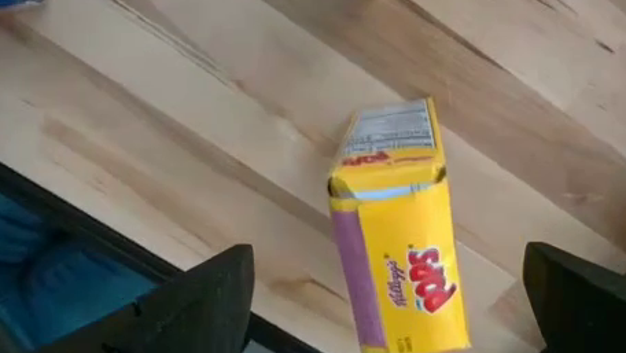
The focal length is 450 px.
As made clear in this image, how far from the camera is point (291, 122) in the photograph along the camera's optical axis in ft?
0.878

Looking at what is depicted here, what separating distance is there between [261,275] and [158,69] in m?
0.148

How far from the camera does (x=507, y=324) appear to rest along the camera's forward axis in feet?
0.955

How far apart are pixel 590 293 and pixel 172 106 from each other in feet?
0.821

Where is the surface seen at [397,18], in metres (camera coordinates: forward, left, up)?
(0.236, -0.046, 0.084)

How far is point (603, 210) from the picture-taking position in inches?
9.92

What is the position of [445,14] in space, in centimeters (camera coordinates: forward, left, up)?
(23.1, -7.0, 8.6)

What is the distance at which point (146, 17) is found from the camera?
0.855ft

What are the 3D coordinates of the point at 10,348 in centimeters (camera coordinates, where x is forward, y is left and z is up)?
(60.0, 38.8, -22.1)

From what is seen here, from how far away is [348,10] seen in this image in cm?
23.9

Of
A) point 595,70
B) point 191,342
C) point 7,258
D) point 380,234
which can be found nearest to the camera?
point 191,342

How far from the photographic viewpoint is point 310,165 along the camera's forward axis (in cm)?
27.5

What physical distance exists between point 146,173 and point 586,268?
26.8cm

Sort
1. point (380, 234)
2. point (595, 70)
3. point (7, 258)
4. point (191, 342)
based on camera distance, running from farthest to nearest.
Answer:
point (7, 258), point (595, 70), point (380, 234), point (191, 342)

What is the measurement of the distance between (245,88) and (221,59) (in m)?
0.020

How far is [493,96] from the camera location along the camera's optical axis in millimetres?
241

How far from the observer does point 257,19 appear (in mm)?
250

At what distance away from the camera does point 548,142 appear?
0.801 feet

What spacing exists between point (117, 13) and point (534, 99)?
240 millimetres

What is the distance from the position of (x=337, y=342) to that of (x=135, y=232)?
0.161 meters

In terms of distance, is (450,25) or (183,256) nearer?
(450,25)

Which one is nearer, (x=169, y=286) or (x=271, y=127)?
(x=169, y=286)
